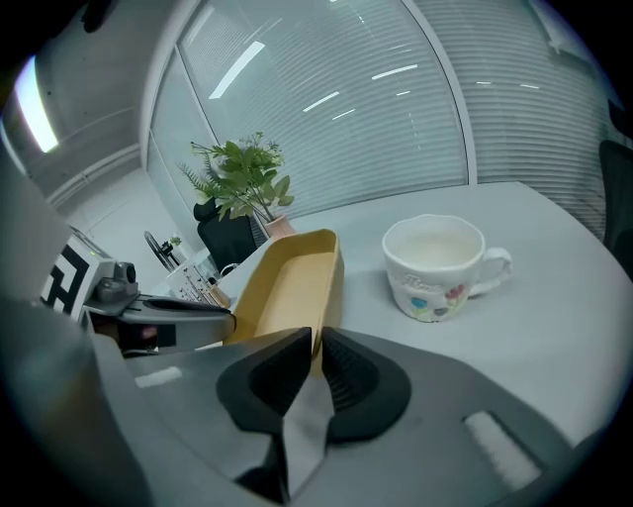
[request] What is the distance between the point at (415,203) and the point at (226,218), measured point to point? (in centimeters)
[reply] Roughly 103.7 cm.
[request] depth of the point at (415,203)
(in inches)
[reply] Estimated at 15.0 in.
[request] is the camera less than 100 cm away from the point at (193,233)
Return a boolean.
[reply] false
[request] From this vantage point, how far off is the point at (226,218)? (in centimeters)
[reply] The camera is 90.3 cm from the point at (226,218).
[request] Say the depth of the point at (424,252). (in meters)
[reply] 0.162 m from the camera.
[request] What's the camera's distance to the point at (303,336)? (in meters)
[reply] It's 0.097 m away.
